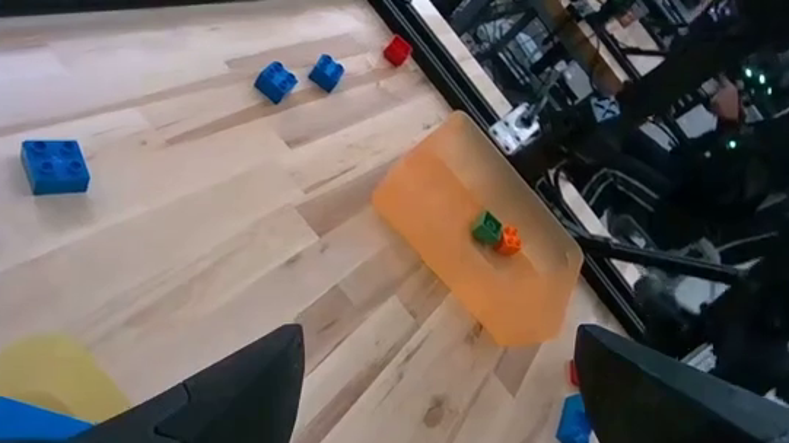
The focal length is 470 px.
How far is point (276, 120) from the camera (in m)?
0.49
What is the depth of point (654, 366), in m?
0.08
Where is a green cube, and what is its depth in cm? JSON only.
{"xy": [487, 226], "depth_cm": 60.6}
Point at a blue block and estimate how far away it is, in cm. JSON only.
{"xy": [53, 158], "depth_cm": 32.0}
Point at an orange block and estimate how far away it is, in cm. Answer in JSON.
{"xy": [509, 245], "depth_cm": 61.9}
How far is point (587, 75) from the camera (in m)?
1.60
